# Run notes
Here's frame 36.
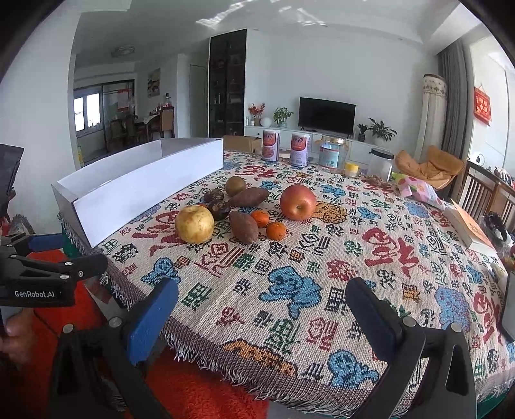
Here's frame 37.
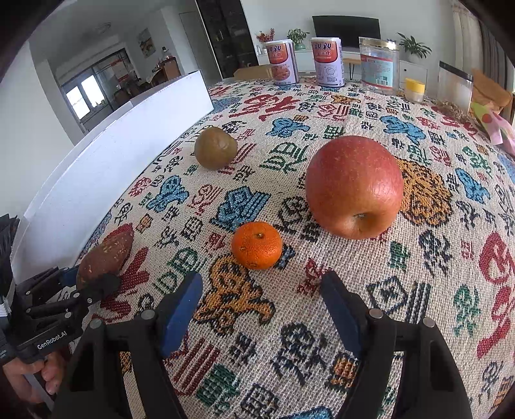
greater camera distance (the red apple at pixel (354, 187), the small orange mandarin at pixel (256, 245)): the small orange mandarin
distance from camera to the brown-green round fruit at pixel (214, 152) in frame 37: 193 mm
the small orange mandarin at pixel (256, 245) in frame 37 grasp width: 33 mm
